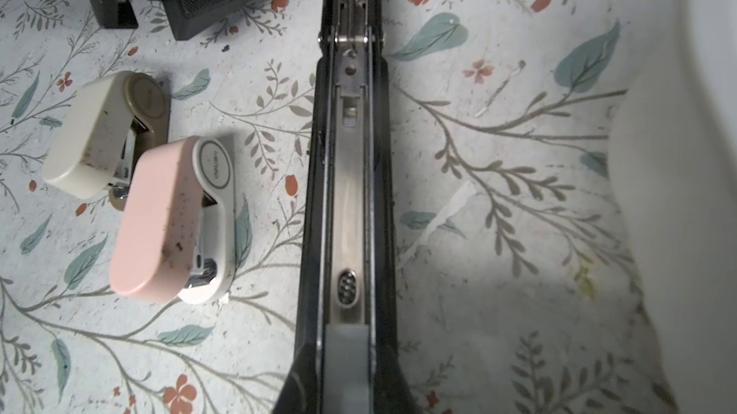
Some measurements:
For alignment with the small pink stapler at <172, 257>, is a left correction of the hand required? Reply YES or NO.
YES
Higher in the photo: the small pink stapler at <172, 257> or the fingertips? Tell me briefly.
The small pink stapler at <172, 257> is higher in the photo.
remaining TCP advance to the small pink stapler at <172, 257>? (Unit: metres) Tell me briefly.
Approx. 0.028 meters.
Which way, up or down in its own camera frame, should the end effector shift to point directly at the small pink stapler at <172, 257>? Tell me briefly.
Shift up.
